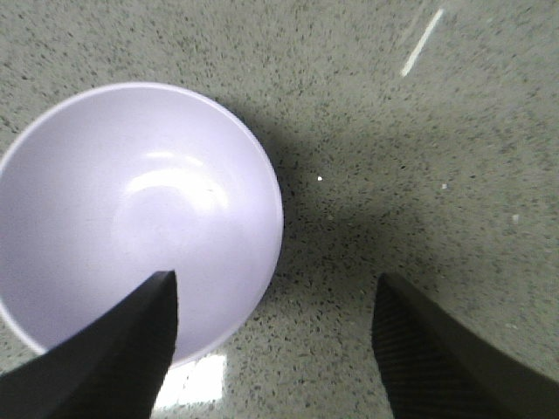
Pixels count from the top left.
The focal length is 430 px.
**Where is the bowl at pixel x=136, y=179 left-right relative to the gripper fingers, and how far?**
left: 7.9 cm

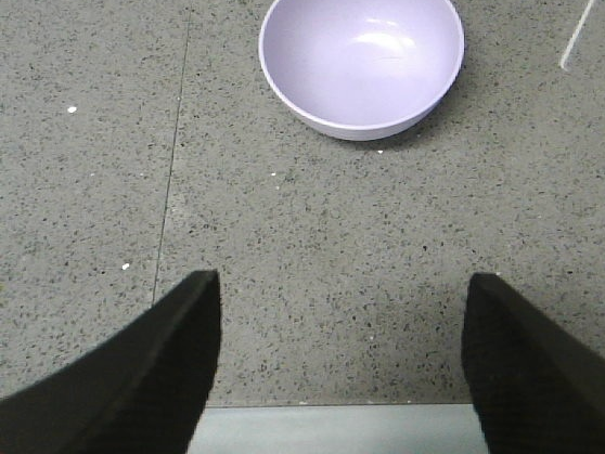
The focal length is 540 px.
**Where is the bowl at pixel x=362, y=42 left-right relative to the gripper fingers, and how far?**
right: 1.5 cm

